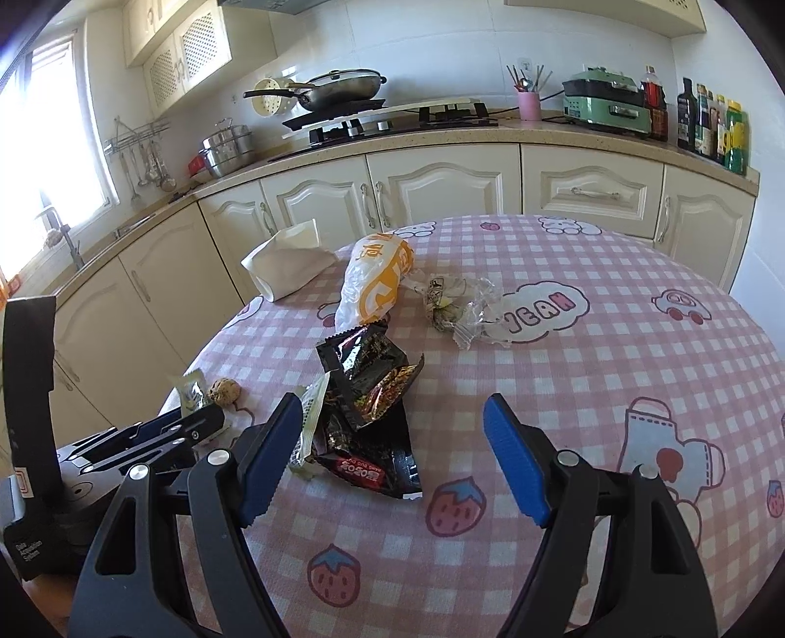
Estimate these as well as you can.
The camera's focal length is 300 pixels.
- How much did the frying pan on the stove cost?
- The photo can't show its price.
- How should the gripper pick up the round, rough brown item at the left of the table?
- Close the fingers gently around its sides and lift slowly, so it isn't crushed and doesn't roll away.
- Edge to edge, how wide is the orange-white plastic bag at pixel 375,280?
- The width across the orange-white plastic bag at pixel 375,280 works out to 40 mm.
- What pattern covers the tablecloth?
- It has a checked pattern with cartoon drawings such as strawberries and a car.
